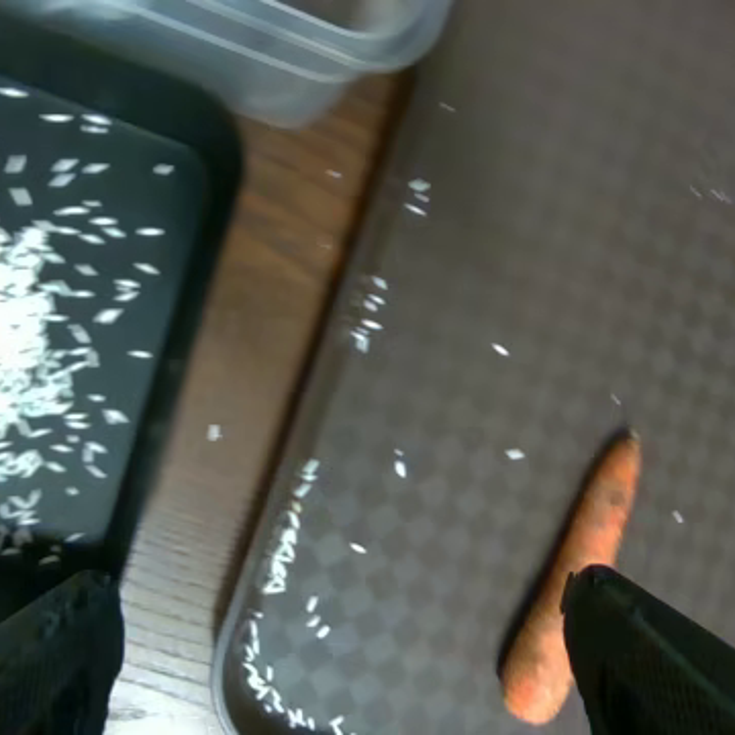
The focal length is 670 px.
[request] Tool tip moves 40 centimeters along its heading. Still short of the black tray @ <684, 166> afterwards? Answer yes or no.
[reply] no
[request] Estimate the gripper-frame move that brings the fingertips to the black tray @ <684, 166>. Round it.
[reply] right: 0.16 meters, then up: 0.02 meters, then forward: 0.25 meters
